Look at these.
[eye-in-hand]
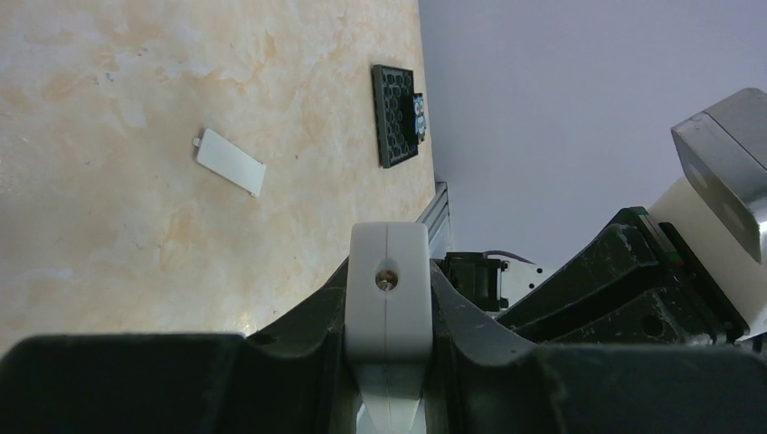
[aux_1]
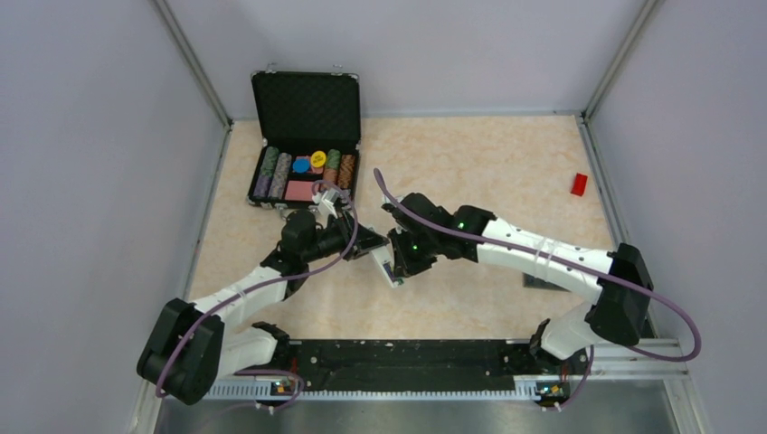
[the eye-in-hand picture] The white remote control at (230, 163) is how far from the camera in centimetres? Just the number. 27.0
